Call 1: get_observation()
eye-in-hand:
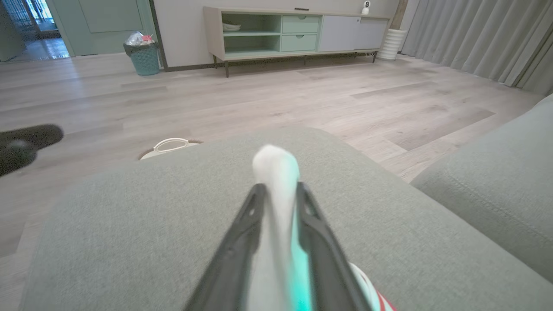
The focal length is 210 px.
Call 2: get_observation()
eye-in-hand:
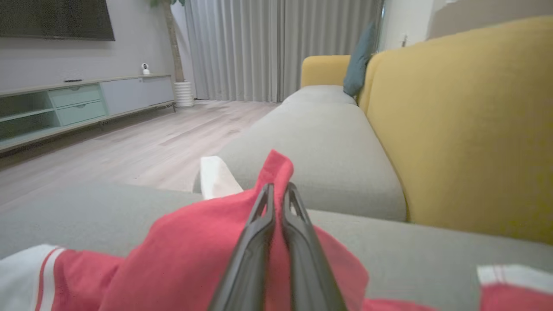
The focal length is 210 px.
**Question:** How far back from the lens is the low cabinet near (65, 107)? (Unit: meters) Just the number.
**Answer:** 1.70

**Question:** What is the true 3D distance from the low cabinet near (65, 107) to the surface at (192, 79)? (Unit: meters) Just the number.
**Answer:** 2.35

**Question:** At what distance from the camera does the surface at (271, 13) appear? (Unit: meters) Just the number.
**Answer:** 3.09

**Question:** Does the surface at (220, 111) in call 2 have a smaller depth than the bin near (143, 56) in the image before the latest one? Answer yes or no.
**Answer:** No

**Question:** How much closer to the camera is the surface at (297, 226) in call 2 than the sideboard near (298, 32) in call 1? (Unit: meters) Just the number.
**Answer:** 1.87

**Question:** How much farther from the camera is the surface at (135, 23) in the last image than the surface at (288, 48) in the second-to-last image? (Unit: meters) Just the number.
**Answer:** 0.58

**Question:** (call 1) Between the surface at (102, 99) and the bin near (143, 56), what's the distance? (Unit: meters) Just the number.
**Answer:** 0.54

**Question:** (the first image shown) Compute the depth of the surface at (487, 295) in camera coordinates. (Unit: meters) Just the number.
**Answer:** 0.19

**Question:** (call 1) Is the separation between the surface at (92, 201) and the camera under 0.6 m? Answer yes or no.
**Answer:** Yes

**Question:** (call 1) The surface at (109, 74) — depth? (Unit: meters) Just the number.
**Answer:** 1.84

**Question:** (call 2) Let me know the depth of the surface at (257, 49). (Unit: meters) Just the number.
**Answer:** 3.35

